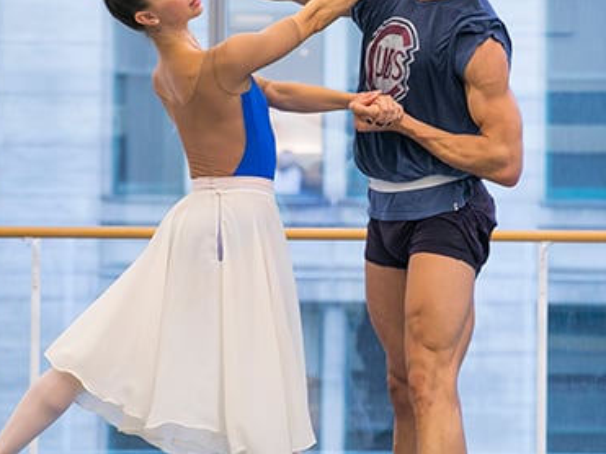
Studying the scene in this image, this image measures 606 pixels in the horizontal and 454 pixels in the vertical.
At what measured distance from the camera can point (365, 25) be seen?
21.5 ft

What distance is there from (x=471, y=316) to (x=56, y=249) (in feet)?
16.0

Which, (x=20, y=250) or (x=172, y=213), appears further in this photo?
(x=20, y=250)

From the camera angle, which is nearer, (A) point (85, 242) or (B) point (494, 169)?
(B) point (494, 169)

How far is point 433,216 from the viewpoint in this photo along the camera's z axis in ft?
20.3

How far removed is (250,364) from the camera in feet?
19.5

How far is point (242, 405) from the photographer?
19.2 ft

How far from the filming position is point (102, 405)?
6.09 metres

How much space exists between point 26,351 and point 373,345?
1.24 metres

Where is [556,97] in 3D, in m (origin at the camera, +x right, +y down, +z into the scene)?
(0.90, -0.46, 11.02)

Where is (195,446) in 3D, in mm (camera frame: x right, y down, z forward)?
(-209, 426, 6018)

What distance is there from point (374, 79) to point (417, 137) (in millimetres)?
374

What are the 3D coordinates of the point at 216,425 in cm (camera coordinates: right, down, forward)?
(-16, 38, 589)

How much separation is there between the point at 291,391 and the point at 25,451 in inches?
162

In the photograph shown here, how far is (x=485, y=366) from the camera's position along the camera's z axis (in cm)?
1105

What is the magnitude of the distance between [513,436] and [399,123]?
5111mm

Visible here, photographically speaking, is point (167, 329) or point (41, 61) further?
point (41, 61)

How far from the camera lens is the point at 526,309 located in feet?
36.1

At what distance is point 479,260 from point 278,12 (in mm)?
5021

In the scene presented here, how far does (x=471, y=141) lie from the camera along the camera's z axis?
6.03m

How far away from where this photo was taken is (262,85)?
6629 millimetres
